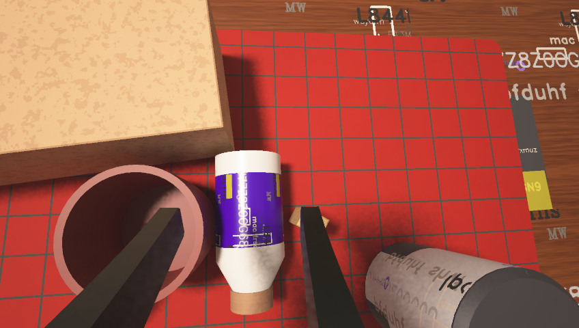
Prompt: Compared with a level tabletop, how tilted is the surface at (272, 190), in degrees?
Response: 43 degrees

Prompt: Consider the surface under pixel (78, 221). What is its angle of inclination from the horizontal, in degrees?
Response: 90 degrees

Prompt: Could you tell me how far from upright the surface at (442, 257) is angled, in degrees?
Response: 0 degrees

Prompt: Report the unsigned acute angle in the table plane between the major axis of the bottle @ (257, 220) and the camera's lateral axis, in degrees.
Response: 87 degrees

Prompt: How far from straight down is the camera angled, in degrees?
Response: 11 degrees

